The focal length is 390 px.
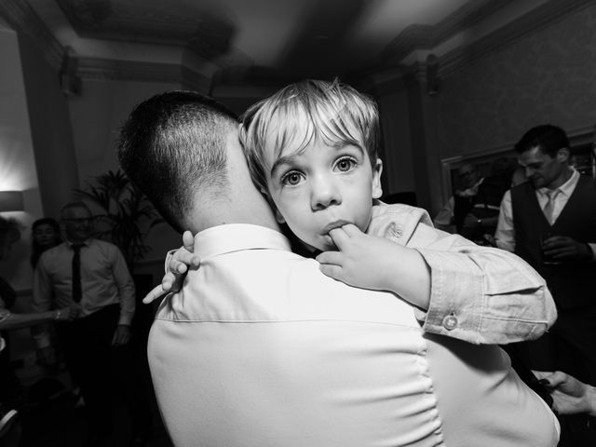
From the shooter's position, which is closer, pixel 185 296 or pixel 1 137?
pixel 185 296

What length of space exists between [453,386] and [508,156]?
5.99 meters

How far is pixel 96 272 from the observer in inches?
128

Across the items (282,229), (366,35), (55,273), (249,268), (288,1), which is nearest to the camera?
(249,268)

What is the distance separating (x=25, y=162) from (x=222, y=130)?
4.55m

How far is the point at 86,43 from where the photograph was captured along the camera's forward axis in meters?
5.69

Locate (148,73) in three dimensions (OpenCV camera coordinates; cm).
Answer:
(-241, -242, 624)

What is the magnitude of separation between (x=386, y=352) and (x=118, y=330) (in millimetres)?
3120

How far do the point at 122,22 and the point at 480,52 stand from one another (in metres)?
5.27

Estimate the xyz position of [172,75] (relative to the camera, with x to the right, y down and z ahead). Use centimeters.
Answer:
(-206, -242, 636)

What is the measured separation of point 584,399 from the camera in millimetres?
1089

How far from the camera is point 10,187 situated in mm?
4195

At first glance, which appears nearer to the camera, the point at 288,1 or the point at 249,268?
the point at 249,268

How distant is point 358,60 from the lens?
735 centimetres

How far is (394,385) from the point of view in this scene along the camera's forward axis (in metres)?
0.53

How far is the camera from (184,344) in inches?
26.8

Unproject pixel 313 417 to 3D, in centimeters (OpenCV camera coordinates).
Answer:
(2, 27, 54)

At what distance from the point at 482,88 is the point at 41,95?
20.4ft

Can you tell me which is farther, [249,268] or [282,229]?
[282,229]

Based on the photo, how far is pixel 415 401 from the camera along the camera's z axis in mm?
531

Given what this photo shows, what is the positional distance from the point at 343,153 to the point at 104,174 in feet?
20.3

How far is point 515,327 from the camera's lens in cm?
60

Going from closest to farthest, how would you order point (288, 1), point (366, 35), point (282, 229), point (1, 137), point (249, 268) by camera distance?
point (249, 268)
point (282, 229)
point (1, 137)
point (288, 1)
point (366, 35)
